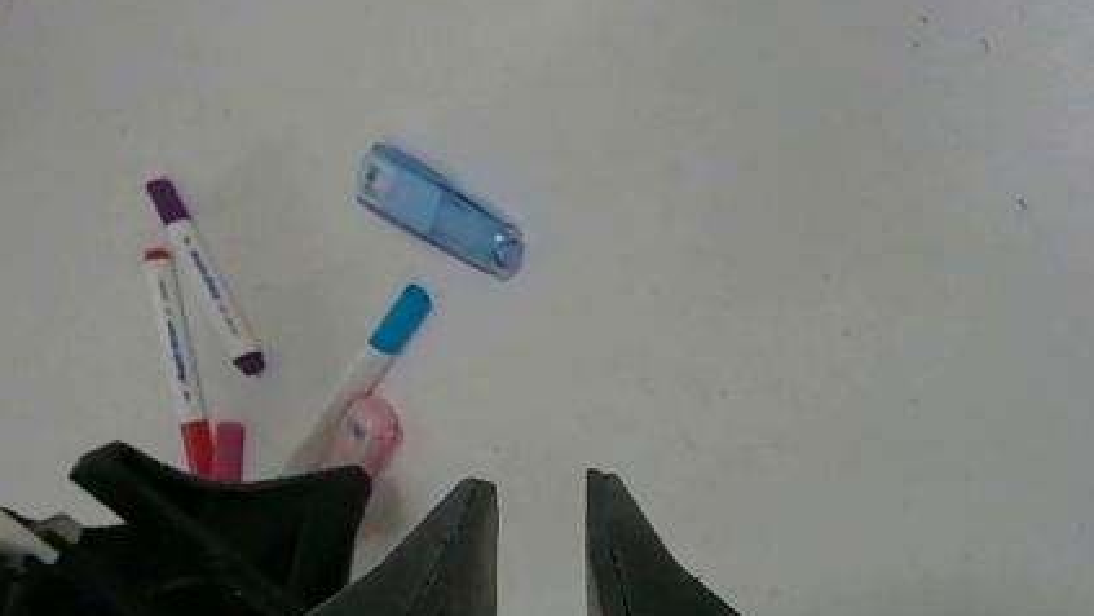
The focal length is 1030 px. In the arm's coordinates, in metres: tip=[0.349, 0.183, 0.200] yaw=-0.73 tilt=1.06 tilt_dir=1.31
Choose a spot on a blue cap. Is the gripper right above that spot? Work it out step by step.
Blue cap: pixel (402, 319)
Where the gripper would land: (954, 439)
Error right in the image ~ -0.213 m
Error up in the image ~ 0.044 m
Image right, in the arm's axes = (cos(yaw), sin(yaw)) = (cos(-0.73), sin(-0.73)) = (0.745, -0.667)
Image up, in the arm's axes = (-sin(yaw), cos(yaw)) = (0.667, 0.745)
Move = error right * image right + error up * image up = -0.213 * (0.745, -0.667) + 0.044 * (0.667, 0.745) = (-0.129, 0.175) m
Goal = tip + move = (0.349, 0.183) + (-0.129, 0.175) = (0.220, 0.358) m
Length of the move = sqrt((-0.129)**2 + 0.175**2) = 0.217 m
Lined up (within 0.02 m)? 0.217 >= 0.02, so no
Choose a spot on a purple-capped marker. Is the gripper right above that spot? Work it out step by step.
Purple-capped marker: pixel (190, 247)
Where the gripper would land: (954, 439)
Error right in the image ~ -0.363 m
Error up in the image ~ 0.088 m
Image right, in the arm's axes = (cos(yaw), sin(yaw)) = (cos(-0.73), sin(-0.73)) = (0.745, -0.667)
Image up, in the arm's axes = (-sin(yaw), cos(yaw)) = (0.667, 0.745)
Move = error right * image right + error up * image up = -0.363 * (0.745, -0.667) + 0.088 * (0.667, 0.745) = (-0.212, 0.308) m
Goal = tip + move = (0.349, 0.183) + (-0.212, 0.308) = (0.137, 0.491) m
Length of the move = sqrt((-0.212)**2 + 0.308**2) = 0.374 m
Lined up (within 0.02 m)? 0.374 >= 0.02, so no
